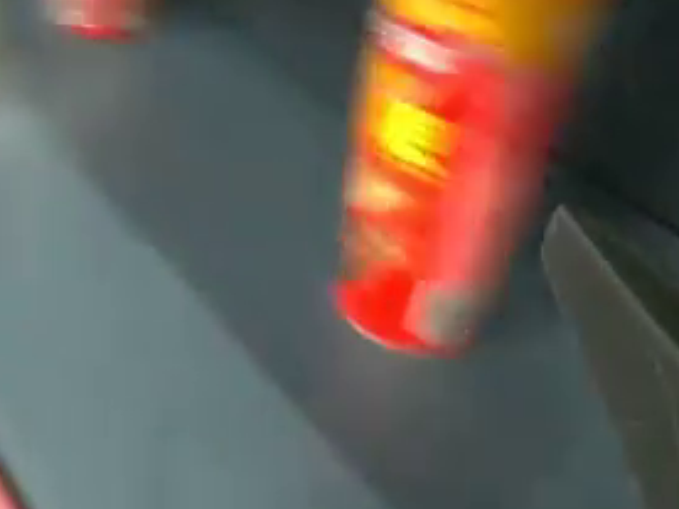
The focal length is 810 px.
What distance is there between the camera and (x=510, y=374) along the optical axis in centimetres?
40.5

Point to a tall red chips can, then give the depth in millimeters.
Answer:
(471, 79), 289 millimeters

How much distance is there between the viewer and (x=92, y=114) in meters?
0.494

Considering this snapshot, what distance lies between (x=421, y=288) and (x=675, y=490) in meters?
0.275

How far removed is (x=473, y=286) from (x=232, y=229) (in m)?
0.135

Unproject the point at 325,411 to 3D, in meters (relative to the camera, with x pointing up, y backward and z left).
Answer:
(-0.072, -0.374, 0.008)

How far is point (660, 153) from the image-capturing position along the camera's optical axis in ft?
1.362

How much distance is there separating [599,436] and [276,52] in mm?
322

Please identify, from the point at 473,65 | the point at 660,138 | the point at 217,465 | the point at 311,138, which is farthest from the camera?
the point at 311,138

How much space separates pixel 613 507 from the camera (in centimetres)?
36.7

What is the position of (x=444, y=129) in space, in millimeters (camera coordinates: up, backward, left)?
(46, -305, -36)

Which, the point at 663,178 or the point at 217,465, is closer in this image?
the point at 217,465

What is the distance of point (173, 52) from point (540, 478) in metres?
0.359

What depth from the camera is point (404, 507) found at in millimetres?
349

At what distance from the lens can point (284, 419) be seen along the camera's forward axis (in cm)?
36.8

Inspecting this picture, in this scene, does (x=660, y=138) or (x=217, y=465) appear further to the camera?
(x=660, y=138)

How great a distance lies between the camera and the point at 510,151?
316mm

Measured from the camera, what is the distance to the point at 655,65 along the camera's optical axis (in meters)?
0.396
